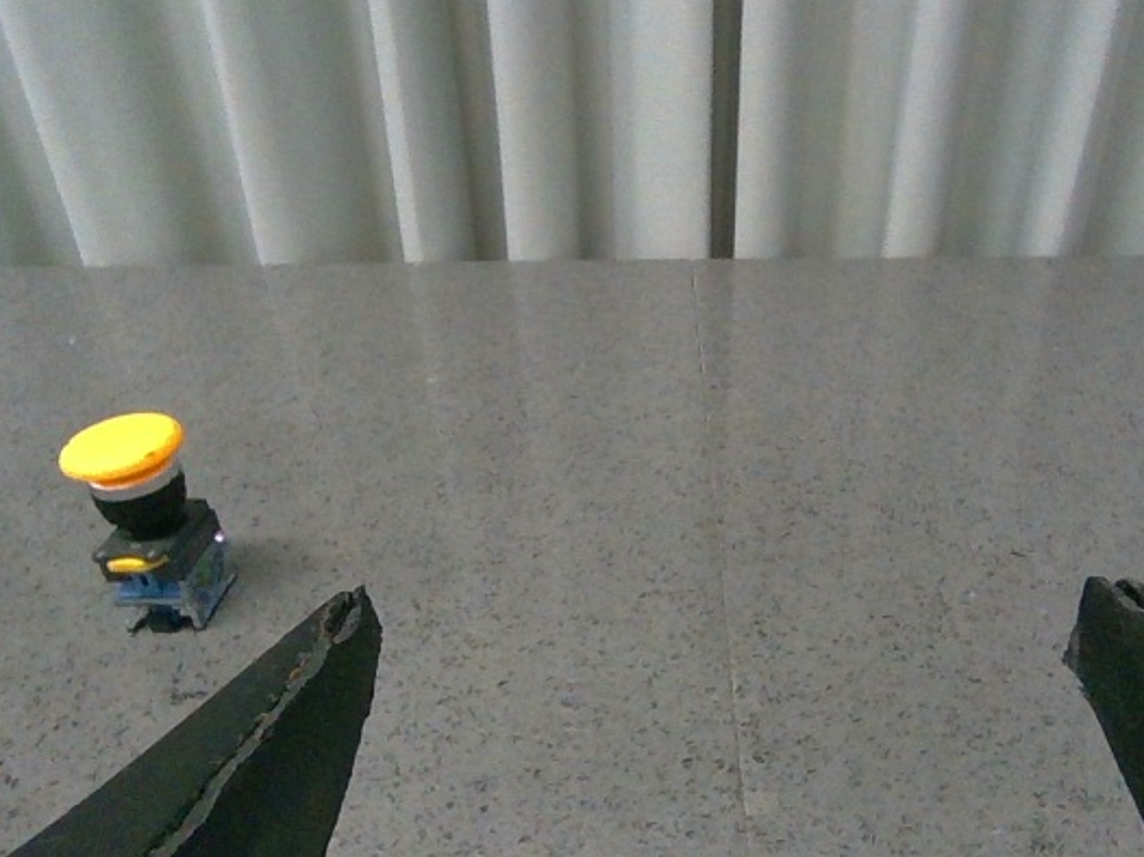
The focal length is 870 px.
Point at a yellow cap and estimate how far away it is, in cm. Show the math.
Pixel: (120, 451)
Edges: (64, 449), (177, 449)
Span in pixels = 177 - 64 = 113 px
Actual span ~ 3.8 cm
Depth = focal length * actual span / span in pixels = 870 * 3.8 / 113 = 29.3 cm
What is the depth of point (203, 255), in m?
0.720
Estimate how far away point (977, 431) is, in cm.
44.3
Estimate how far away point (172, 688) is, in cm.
30.2
